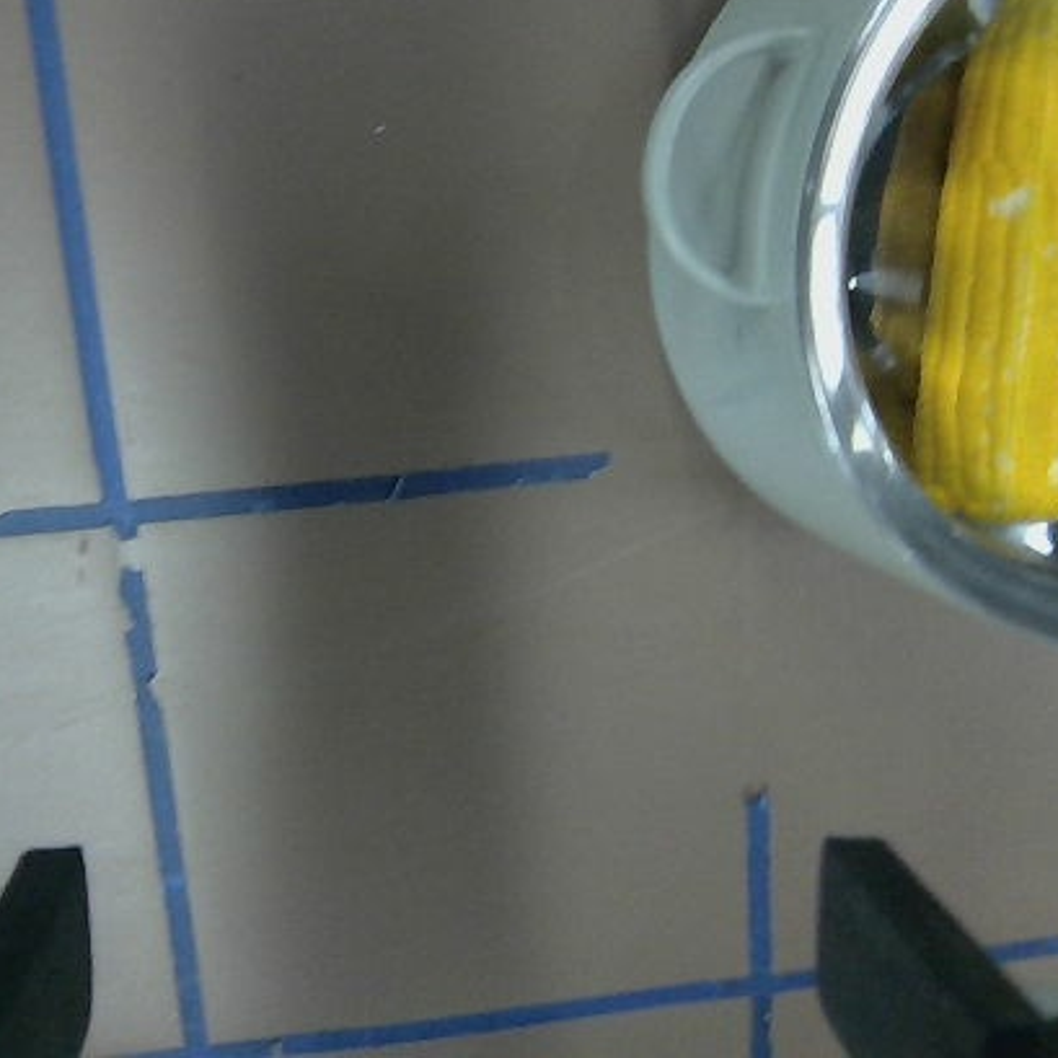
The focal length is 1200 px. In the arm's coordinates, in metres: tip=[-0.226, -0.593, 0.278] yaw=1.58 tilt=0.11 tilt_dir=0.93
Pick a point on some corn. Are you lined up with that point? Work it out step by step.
Corn: at (1030, 190)
Where the gripper would land: (323, 460)
Gap right in the picture ≈ 0.202 m
Gap up in the picture ≈ 0.092 m
Picture right, in the arm's axes = (cos(yaw), sin(yaw)) = (cos(1.58), sin(1.58)) = (-0.009, 1.000)
Picture up, in the arm's axes = (-sin(yaw), cos(yaw)) = (-1.000, -0.009)
Move = gap right * picture right + gap up * picture up = 0.202 * (-0.009, 1.000) + 0.092 * (-1.000, -0.009) = (-0.094, 0.201) m
New position = tip + move = (-0.226, -0.593) + (-0.094, 0.201) = (-0.320, -0.392) m
Distance to move = sqrt((-0.094)^2 + 0.201^2) = 0.222 m
Lined up (within 0.02 m)? 0.222 >= 0.02, so no
